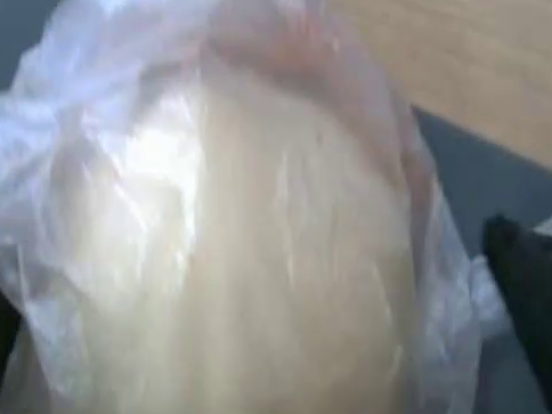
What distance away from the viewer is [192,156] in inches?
3.42

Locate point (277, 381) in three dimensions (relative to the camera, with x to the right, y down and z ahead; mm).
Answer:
(0, 20, 85)

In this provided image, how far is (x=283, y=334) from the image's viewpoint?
8.5 cm

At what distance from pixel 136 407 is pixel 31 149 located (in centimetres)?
3.9

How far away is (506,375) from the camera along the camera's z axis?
13.8cm

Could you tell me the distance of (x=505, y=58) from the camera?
20.8 centimetres

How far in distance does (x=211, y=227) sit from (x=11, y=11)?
14.9 cm

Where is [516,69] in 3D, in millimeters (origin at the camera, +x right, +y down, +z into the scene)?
(84, -36, 205)

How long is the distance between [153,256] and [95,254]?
10mm

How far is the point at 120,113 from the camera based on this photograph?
0.091 metres

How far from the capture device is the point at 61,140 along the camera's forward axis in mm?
92

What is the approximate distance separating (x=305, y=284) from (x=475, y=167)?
0.346 ft

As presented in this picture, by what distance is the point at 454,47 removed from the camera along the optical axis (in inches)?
8.21

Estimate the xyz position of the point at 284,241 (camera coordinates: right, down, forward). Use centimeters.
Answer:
(0.1, 0.4, 8.8)

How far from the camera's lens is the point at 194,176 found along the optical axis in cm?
8.6

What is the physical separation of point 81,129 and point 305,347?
0.150 feet

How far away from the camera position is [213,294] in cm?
8.3

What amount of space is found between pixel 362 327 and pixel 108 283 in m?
0.041
